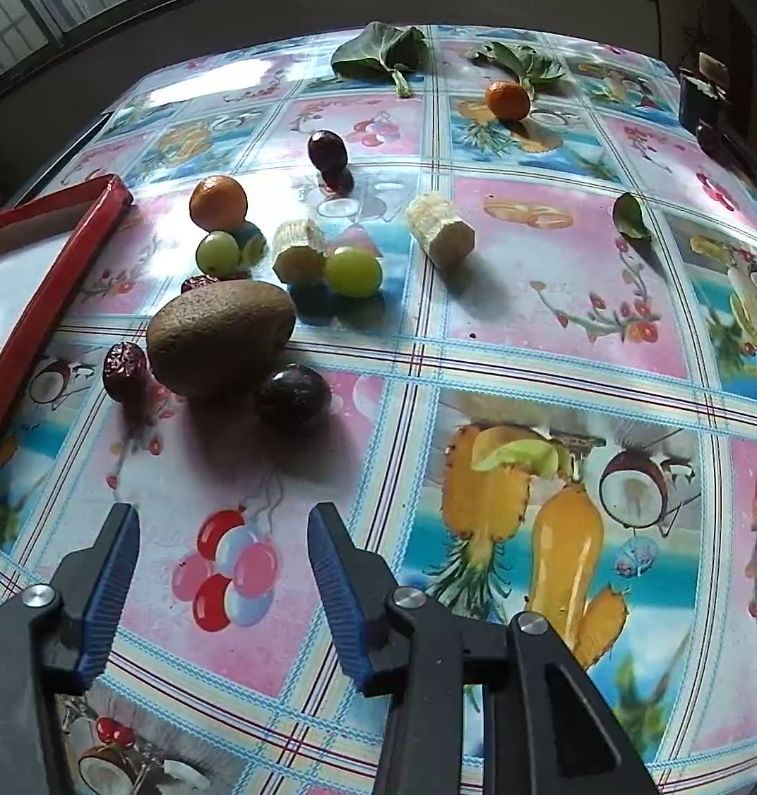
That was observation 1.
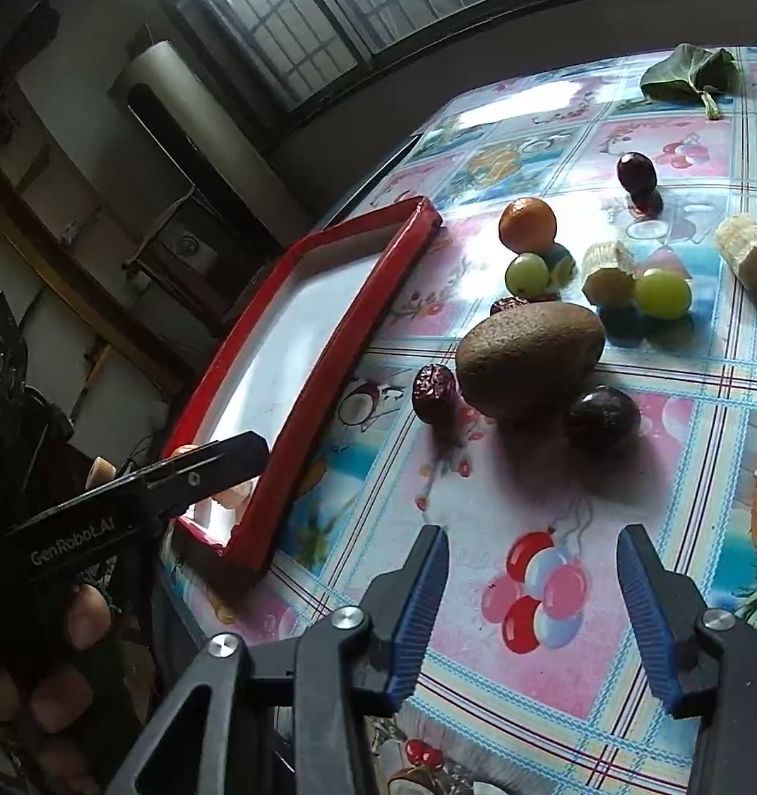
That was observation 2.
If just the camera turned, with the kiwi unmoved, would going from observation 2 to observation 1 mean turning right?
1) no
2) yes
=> 2) yes
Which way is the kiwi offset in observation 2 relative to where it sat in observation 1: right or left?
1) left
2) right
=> 2) right
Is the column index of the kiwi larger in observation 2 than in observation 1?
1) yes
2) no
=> 1) yes
